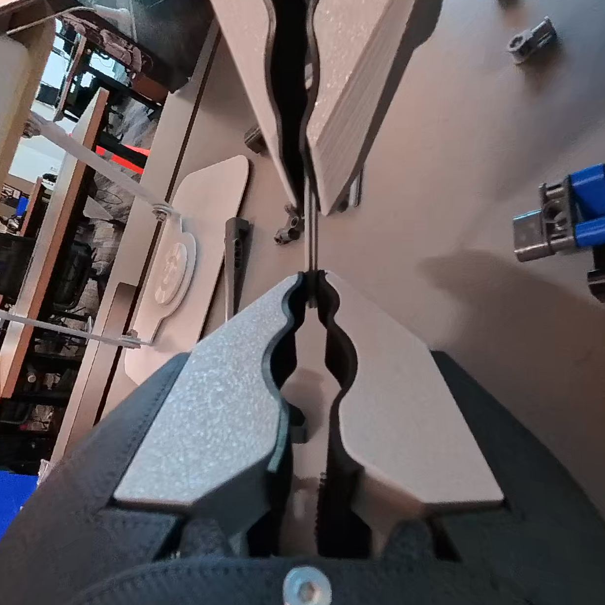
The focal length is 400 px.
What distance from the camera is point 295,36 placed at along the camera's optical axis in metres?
0.108

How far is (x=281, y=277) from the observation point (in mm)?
257

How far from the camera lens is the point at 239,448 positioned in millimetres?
71

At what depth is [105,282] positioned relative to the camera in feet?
10.948

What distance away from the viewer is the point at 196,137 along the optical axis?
1.563ft

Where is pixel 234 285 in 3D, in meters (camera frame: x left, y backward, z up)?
(0.050, -0.291, 0.011)

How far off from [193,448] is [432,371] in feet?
0.173

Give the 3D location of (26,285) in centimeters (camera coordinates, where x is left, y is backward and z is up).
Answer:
(124.7, -182.4, 7.0)

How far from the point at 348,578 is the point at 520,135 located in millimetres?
167

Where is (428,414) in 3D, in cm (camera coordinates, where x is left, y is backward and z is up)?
(-2.5, -7.7, -2.2)

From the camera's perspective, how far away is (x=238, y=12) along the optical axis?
105mm

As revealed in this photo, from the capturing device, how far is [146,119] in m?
4.543

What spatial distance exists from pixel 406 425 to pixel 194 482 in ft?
0.130

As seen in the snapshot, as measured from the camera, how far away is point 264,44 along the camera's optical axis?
104mm

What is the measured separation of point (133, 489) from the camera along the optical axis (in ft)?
0.211
